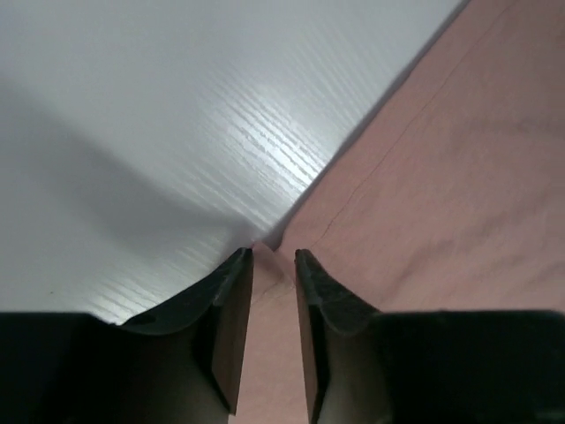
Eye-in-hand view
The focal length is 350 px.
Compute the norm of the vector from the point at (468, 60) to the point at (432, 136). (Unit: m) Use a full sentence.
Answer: In the real scene, the point at (468, 60) and the point at (432, 136) are separated by 0.045 m, point to point.
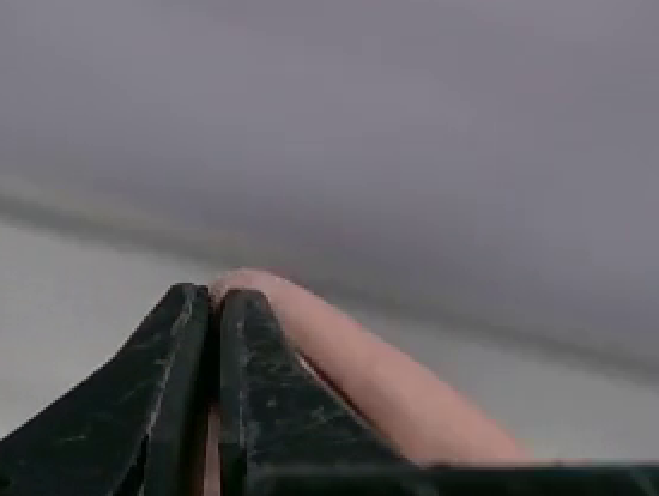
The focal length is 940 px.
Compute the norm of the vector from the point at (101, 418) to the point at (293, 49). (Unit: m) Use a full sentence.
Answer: In the real scene, the point at (101, 418) and the point at (293, 49) are separated by 0.551 m, point to point.
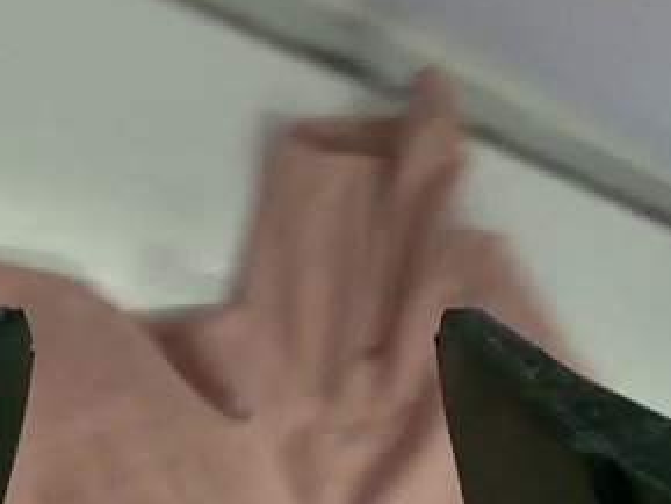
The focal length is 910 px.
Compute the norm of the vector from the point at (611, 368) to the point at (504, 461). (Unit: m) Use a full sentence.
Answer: In the real scene, the point at (611, 368) and the point at (504, 461) are separated by 0.499 m, point to point.
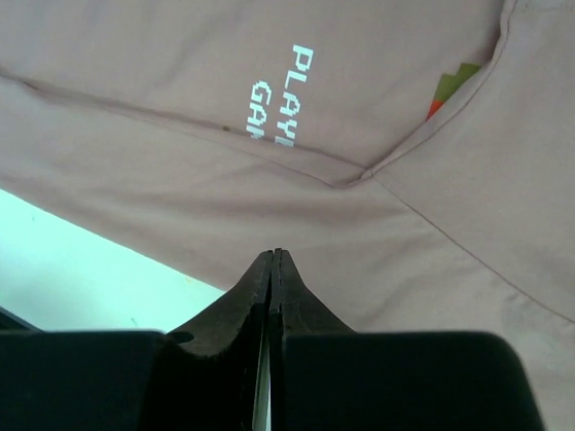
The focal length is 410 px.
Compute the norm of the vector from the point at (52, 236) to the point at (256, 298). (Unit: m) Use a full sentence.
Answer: In the real scene, the point at (52, 236) and the point at (256, 298) are separated by 0.343 m, point to point.
